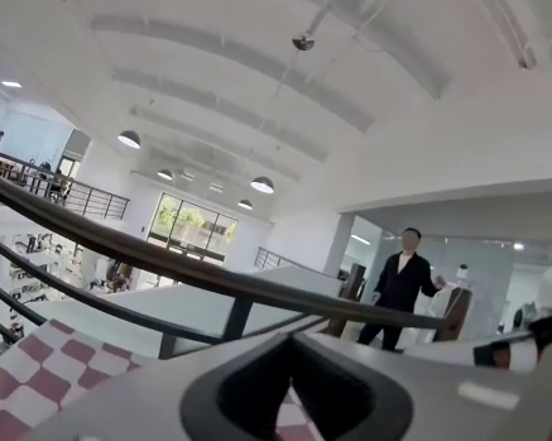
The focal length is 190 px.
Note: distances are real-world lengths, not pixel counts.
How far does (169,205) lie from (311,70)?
4.804 m

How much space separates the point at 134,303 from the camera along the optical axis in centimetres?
152.1

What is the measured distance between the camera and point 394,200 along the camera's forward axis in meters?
2.190

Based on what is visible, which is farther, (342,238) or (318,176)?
(318,176)

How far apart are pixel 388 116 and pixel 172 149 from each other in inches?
208.92

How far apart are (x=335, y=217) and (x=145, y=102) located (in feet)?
16.367

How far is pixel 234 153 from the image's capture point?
473.4 centimetres

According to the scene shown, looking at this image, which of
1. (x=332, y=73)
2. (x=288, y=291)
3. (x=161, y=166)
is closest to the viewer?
(x=288, y=291)

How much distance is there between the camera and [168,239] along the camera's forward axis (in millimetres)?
5080

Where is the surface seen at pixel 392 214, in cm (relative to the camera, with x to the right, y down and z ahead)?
(190.4, -13.1, 284.4)

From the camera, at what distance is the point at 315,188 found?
14.264 ft

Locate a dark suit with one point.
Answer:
(406, 276)

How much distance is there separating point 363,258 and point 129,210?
21.198ft

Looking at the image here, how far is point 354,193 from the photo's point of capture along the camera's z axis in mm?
2956

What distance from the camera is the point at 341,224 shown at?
11.524 ft

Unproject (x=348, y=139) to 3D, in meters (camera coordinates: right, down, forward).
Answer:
(1.432, -1.655, 3.599)

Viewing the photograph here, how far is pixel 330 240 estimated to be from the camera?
11.256 ft

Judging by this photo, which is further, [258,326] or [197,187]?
[197,187]
